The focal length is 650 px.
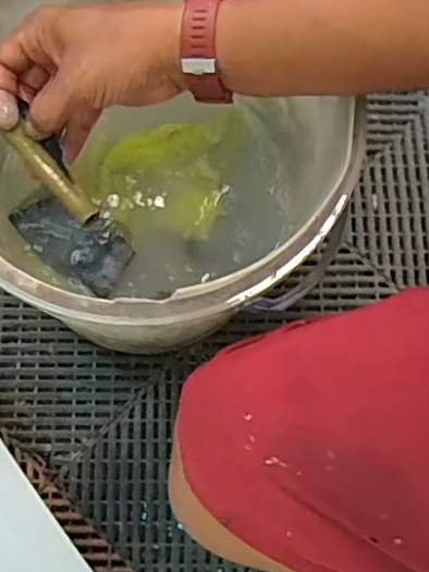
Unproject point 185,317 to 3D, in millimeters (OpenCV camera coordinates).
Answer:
(-18, 20, 396)

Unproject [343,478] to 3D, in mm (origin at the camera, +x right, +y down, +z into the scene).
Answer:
(67, 101, 342)

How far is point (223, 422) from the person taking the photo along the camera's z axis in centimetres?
36.5

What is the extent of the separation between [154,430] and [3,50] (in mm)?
399

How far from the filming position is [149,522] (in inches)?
25.50

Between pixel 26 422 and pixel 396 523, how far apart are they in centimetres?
43.1

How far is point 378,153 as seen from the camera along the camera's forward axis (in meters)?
0.768

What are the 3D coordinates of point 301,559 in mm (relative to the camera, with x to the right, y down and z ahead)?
(47, 150, 357)

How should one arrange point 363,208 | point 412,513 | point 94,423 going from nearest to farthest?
1. point 412,513
2. point 94,423
3. point 363,208

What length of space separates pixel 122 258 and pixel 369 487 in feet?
0.982

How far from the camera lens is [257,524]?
352 mm

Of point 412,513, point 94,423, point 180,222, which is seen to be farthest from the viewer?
point 94,423

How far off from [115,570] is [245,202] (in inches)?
15.03

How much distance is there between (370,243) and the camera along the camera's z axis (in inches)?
29.05

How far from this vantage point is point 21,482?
0.501 metres

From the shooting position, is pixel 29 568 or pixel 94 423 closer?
pixel 29 568

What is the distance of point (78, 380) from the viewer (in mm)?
673

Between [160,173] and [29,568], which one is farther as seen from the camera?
[160,173]

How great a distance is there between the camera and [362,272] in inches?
28.53

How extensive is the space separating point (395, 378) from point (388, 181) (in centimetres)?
44.4

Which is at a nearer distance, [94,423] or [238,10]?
[238,10]

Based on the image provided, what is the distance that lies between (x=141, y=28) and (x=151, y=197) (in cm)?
21.8

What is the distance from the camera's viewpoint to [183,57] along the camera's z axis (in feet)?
1.302
